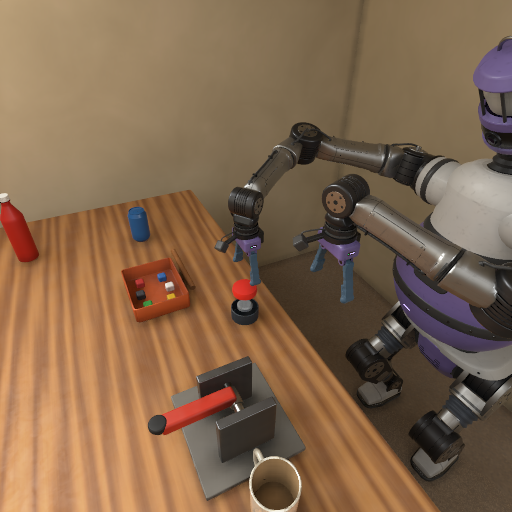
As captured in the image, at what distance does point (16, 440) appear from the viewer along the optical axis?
0.798 metres

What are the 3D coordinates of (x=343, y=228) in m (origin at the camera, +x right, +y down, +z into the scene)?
(0.167, -0.052, 0.716)

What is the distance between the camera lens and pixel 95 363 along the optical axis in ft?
3.142

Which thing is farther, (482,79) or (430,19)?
(430,19)

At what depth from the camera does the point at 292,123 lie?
2.014m

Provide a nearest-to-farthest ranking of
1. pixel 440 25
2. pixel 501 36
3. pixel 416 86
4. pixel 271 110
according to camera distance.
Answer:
1. pixel 501 36
2. pixel 440 25
3. pixel 416 86
4. pixel 271 110

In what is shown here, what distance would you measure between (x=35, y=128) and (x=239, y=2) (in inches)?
38.85

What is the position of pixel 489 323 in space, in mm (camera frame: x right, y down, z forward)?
(368, 107, 594)

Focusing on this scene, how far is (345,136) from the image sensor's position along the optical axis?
2.201 m

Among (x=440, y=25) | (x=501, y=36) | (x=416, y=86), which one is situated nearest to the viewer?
(x=501, y=36)

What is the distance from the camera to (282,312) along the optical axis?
1110 mm

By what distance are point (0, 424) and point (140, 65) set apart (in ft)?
4.465

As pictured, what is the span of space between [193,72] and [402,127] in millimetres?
1009

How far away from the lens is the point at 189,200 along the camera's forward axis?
1656mm

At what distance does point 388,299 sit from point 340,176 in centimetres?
80.4

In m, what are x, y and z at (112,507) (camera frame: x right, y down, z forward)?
(-0.267, 0.467, 0.699)

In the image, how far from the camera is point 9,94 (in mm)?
1405

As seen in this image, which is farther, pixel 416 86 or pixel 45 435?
pixel 416 86

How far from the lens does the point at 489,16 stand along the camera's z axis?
133.6cm

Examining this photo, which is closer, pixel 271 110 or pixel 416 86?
pixel 416 86

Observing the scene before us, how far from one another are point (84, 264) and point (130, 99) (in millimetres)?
763

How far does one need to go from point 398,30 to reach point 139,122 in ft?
4.034

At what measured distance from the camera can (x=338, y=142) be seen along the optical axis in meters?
1.094
